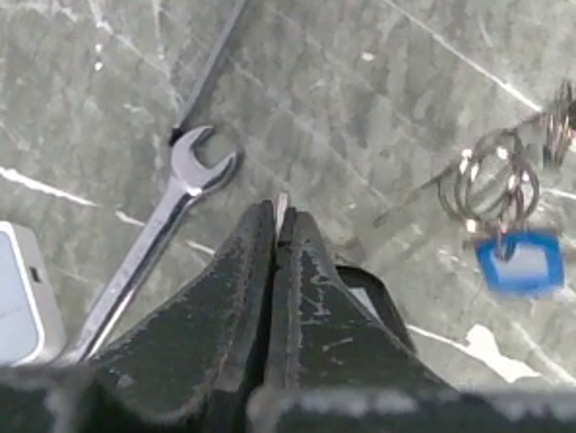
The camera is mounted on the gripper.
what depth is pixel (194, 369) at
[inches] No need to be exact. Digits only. 3
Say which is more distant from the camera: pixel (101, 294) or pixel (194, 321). pixel (101, 294)
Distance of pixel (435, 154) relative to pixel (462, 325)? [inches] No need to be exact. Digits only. 3
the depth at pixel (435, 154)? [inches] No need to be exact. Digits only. 15
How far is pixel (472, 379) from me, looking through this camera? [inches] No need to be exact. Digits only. 15
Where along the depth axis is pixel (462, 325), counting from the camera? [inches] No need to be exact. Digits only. 15
